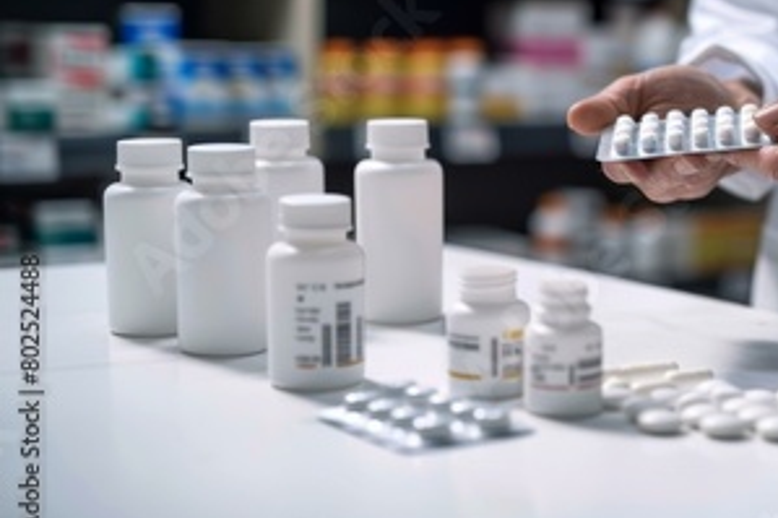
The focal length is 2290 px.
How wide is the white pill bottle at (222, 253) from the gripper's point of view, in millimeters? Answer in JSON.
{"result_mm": 45}
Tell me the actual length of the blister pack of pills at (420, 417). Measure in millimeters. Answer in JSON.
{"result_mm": 96}
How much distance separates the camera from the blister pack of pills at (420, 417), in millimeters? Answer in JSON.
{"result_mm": 1058}
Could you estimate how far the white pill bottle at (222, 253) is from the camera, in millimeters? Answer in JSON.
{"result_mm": 1205}
